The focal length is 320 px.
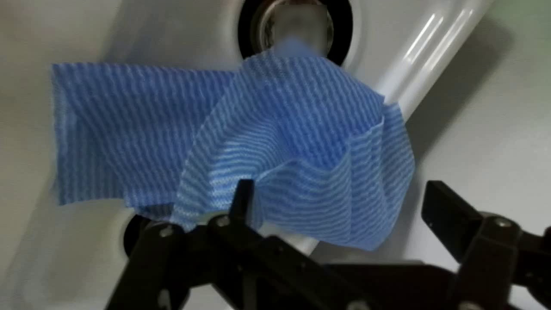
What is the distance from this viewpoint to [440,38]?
28.1cm

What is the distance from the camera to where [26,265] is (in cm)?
27.9

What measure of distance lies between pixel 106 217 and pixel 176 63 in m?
0.156

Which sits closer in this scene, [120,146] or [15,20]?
[15,20]

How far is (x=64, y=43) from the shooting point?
20.8 cm

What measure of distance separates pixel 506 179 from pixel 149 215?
38.9 centimetres

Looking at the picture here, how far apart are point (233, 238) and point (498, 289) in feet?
0.242

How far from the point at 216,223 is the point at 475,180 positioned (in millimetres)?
347

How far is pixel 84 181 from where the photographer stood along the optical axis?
254 millimetres

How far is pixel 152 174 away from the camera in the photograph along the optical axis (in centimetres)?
26.6

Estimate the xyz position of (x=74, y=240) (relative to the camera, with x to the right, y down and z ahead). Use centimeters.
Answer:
(-18.6, 7.6, 28.9)

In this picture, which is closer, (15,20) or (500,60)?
(15,20)

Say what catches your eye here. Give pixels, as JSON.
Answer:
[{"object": "blue towel", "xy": [305, 125]}]

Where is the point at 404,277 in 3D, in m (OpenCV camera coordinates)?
(0.036, 0.035, 0.090)

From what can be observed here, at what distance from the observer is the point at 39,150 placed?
0.767 ft

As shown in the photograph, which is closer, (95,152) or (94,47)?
(94,47)

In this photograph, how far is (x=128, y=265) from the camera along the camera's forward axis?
0.092 metres

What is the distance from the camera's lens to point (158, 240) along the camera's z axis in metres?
0.102
